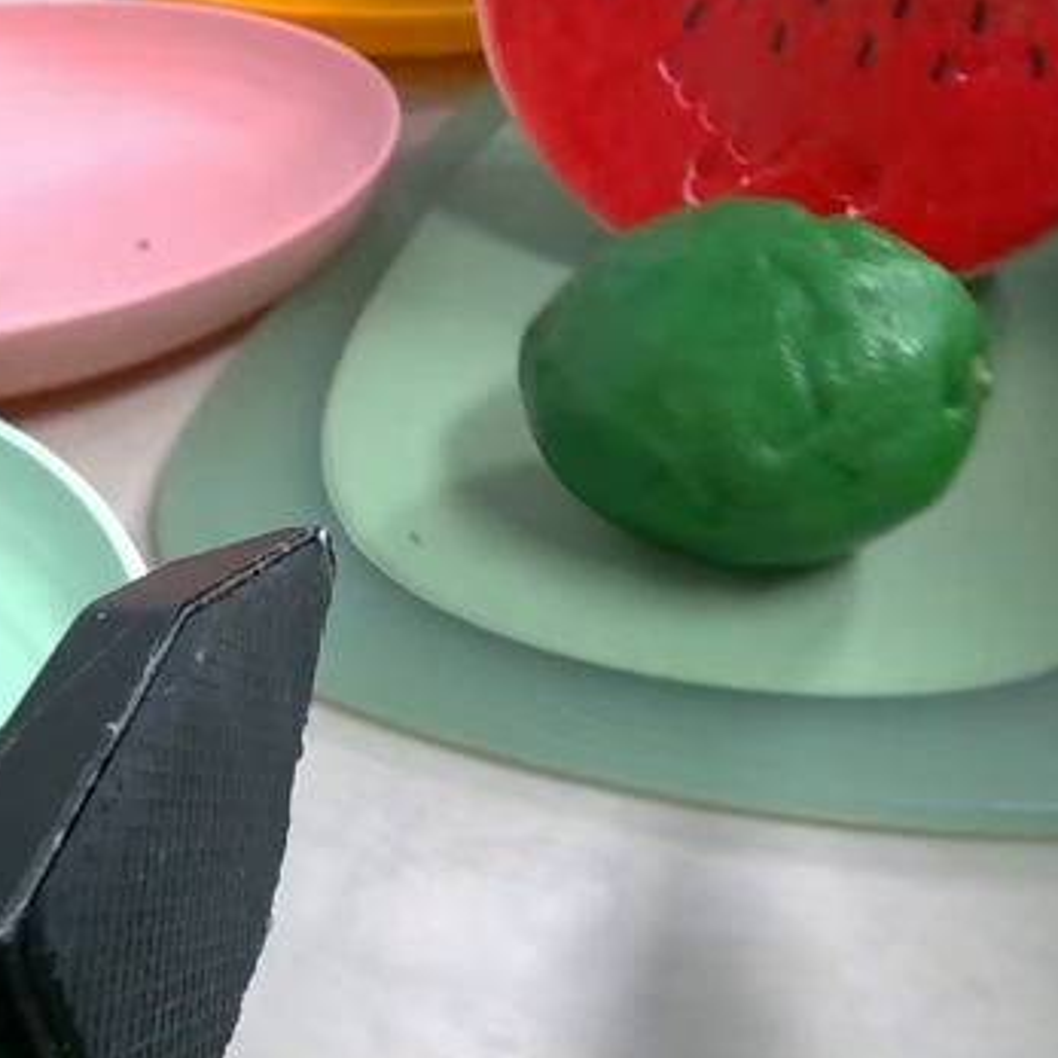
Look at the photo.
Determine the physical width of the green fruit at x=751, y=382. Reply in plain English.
The green fruit at x=751, y=382 is roughly 64 millimeters across.
